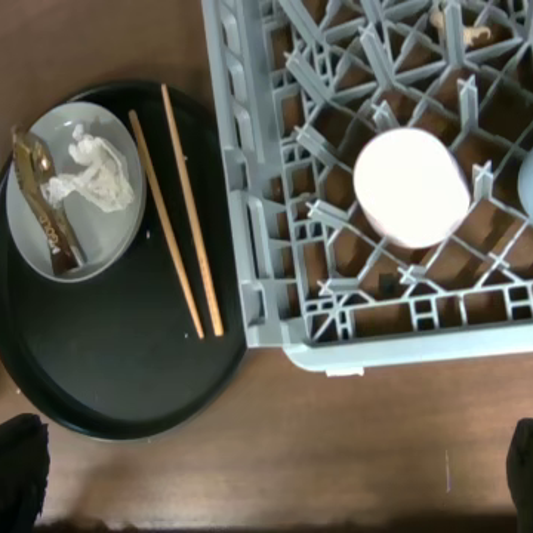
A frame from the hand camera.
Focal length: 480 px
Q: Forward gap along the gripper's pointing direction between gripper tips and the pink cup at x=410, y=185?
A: 205 mm in the pointing direction.
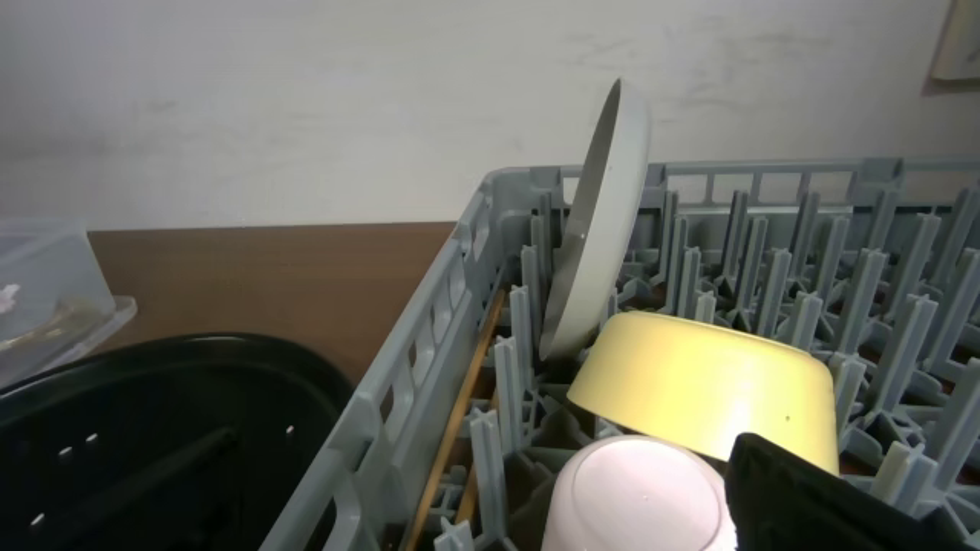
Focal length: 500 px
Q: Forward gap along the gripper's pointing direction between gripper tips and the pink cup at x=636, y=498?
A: 39 mm in the pointing direction.
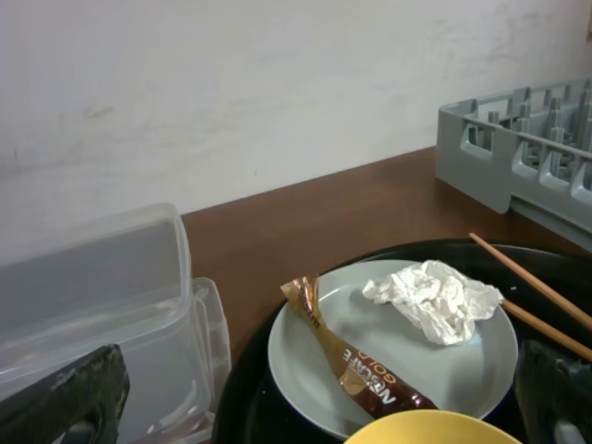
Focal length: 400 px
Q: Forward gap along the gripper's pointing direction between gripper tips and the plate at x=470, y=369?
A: 147 mm in the pointing direction.
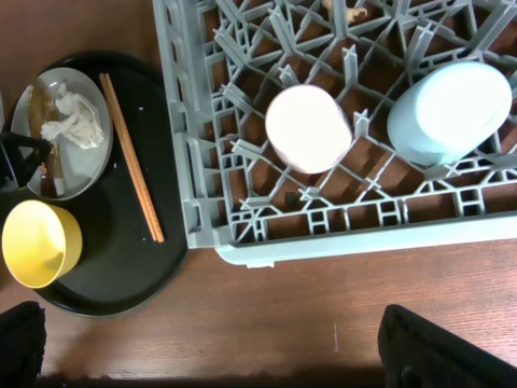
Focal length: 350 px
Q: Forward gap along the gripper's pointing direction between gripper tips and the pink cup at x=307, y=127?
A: 202 mm in the pointing direction.
